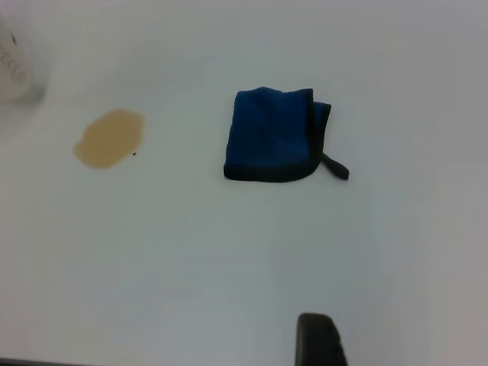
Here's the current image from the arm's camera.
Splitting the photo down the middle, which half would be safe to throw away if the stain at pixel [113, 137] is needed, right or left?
Right.
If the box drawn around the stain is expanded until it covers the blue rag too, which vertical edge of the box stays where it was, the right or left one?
Left.
